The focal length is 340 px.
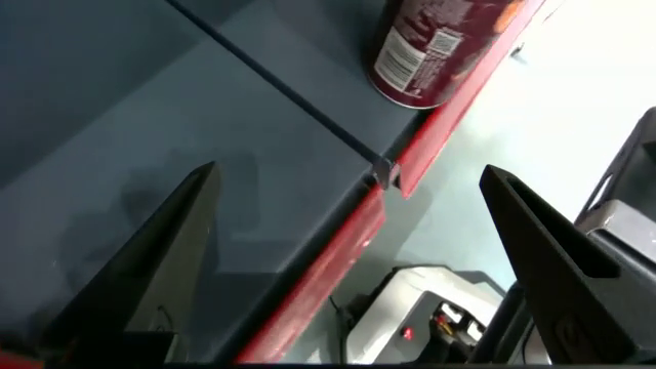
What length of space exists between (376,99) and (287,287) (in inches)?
5.02

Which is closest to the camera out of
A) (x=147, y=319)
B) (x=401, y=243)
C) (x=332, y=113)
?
(x=147, y=319)

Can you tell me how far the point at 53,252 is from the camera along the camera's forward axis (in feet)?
0.525

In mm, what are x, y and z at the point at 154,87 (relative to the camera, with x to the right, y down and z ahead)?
(-101, -61, 197)

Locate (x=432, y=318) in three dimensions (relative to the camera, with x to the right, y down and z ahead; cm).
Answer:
(28.4, 34.1, 91.5)

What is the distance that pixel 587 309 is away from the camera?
0.077 m

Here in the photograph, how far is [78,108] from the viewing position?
0.186 meters

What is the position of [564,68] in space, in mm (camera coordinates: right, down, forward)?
(1144, -598, 1620)

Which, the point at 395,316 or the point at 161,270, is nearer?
the point at 161,270

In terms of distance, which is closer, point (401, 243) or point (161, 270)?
point (161, 270)

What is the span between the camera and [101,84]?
19.3 centimetres

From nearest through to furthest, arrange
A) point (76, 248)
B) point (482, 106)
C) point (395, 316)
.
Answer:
point (76, 248) → point (395, 316) → point (482, 106)

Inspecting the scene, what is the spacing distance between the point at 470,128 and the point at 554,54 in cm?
68.4

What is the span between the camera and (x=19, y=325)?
148 mm

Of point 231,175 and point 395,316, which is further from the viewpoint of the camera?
point 395,316

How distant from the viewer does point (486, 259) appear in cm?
122.6

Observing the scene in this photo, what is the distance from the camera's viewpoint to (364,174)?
0.199 meters

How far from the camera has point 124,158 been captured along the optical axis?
0.592 ft

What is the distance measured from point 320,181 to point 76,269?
126mm

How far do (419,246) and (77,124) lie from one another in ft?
3.728

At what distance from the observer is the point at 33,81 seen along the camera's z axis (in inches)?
7.36

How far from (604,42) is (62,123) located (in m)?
2.290
